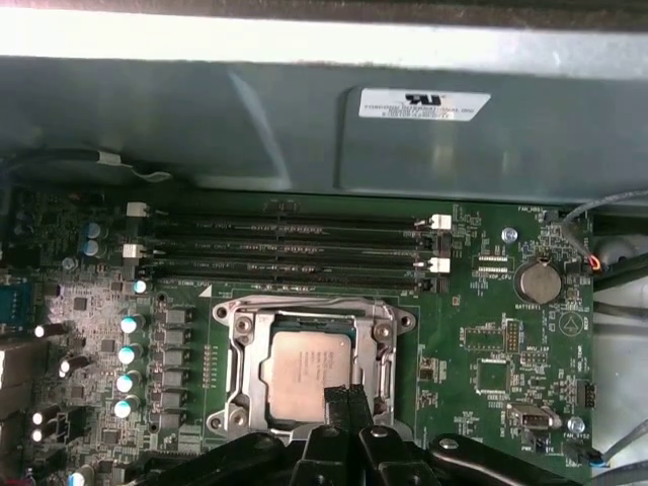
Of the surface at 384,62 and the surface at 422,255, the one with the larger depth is the surface at 422,255.
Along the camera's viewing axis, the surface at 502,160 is 14 centimetres out.
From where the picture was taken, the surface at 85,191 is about 21 centimetres away.
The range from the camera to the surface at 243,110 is 11 centimetres.
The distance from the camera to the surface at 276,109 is 11 centimetres.
